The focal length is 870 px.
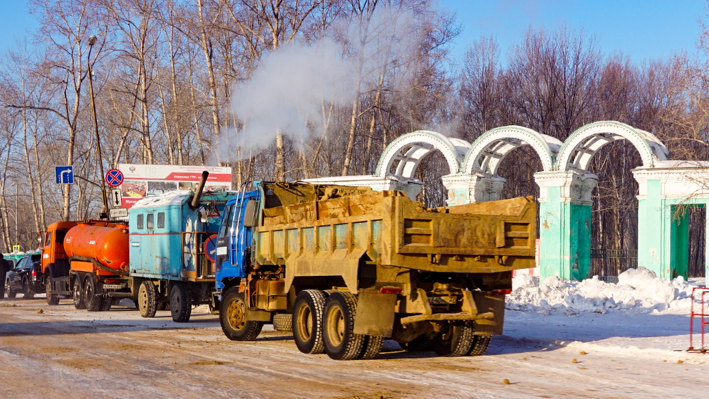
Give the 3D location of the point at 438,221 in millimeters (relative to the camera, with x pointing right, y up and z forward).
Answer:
(1180, -319, 12360)

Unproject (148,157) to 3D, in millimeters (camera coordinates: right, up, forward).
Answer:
(-10853, 2221, 45261)

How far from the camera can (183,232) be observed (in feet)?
64.2

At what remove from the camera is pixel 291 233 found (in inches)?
569

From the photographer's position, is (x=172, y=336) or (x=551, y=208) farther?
(x=551, y=208)

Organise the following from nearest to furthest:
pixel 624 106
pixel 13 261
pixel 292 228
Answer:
1. pixel 292 228
2. pixel 13 261
3. pixel 624 106

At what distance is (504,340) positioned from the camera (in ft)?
52.0

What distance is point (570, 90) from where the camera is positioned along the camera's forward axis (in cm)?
5617

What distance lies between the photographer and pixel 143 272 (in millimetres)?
21870

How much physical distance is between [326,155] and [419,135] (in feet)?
41.3

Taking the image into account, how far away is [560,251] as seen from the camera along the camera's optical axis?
1149 inches

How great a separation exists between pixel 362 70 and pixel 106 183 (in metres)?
13.1

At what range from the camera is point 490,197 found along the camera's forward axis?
31.0 meters

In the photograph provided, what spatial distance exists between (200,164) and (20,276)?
16926 millimetres

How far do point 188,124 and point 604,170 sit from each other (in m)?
27.2

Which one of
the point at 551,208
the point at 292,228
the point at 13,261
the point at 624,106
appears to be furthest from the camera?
the point at 624,106

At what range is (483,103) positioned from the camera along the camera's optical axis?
2305 inches

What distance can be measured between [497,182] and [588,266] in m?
4.31

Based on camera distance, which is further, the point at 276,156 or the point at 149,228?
the point at 276,156

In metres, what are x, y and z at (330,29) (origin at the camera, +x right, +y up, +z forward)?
(-1.13, 7.82, 40.21)

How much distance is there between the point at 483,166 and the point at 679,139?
8053mm

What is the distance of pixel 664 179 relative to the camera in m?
27.5

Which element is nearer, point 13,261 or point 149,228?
point 149,228
